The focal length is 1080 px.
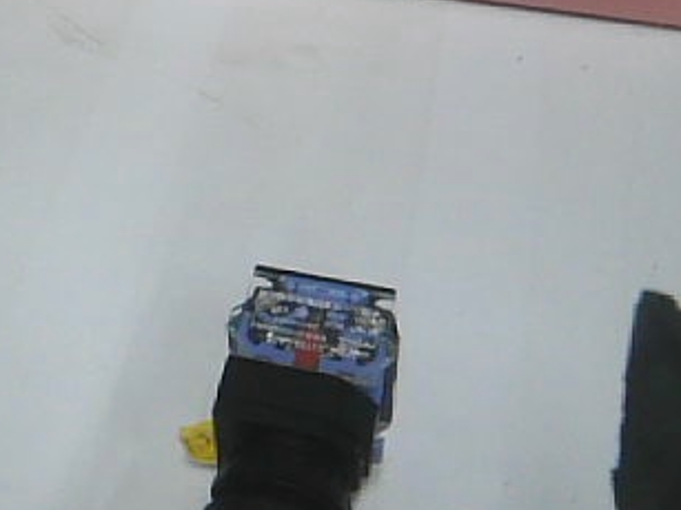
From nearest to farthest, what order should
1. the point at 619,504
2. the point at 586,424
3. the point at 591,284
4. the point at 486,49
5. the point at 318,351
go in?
the point at 619,504 → the point at 318,351 → the point at 586,424 → the point at 591,284 → the point at 486,49

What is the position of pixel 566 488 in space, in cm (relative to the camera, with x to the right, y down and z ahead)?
(4.8, 5.0, 25.0)

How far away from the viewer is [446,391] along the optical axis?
262mm

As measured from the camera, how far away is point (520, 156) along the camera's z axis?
30.1 cm

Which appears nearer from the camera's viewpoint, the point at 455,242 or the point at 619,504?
the point at 619,504

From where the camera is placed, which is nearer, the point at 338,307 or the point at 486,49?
the point at 338,307

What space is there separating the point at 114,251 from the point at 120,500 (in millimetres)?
66

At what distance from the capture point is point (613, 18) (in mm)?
328

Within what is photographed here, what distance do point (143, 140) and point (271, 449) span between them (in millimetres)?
116

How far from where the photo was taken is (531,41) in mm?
324

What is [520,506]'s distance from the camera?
0.25 m

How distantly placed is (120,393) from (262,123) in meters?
0.09

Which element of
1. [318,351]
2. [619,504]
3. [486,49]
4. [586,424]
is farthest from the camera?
[486,49]

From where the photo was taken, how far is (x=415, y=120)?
307mm

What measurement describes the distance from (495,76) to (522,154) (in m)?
0.03

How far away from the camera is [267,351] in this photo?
0.23 m

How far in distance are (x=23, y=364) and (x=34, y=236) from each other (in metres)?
0.04

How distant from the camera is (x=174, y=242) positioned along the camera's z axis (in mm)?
284

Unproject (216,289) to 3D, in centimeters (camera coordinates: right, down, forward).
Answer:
(-3.1, 0.9, 27.6)

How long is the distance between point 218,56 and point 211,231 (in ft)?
0.21

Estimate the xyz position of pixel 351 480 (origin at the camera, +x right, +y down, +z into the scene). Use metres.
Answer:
(0.002, 0.044, 0.224)

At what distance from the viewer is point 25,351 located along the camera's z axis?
0.27 metres
